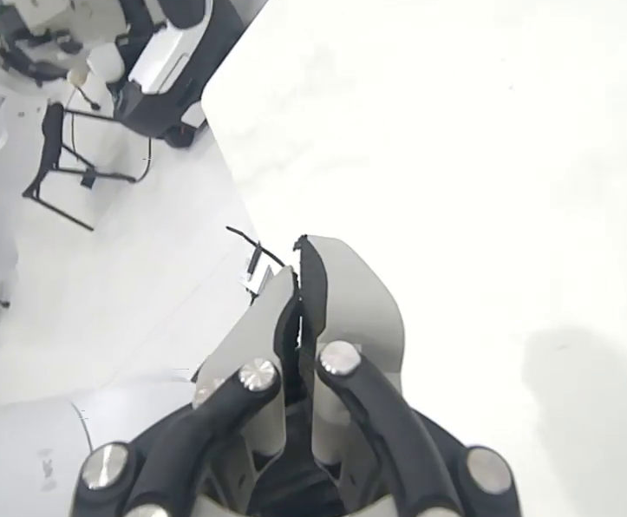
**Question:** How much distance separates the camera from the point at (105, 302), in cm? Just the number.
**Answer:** 219.2

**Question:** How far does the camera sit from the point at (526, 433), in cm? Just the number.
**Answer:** 25.1

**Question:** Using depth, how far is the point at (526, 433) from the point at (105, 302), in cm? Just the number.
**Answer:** 234.9

